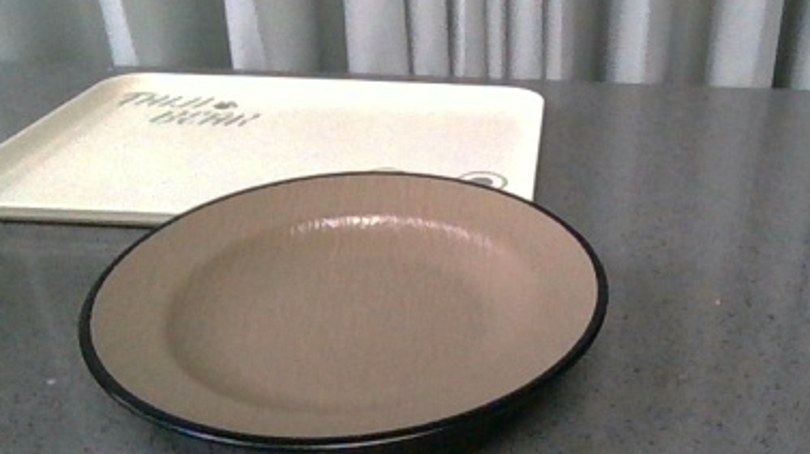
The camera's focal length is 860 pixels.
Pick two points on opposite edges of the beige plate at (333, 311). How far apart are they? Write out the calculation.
Real size ≈ 21.0 cm
Edges: (84, 311), (603, 311)
Size in pixels = 603 − 84 = 519 px
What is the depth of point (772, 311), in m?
0.446
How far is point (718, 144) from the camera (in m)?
0.657
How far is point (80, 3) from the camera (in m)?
0.813
